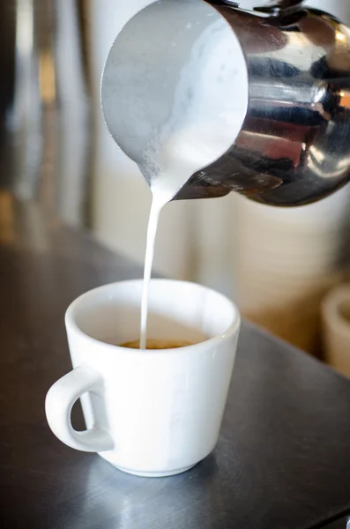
Q: Distance from the cup handle located at column 65, row 405 to the cup rim located at column 152, row 352?
A: About 4.4 centimeters.
Q: Pick the farther one: the cup rim or the espresso in cup located at column 158, row 344.
A: The espresso in cup.
Q: Camera distance of the white ceramic cup located at column 146, row 382?
A: About 45.3 centimeters.
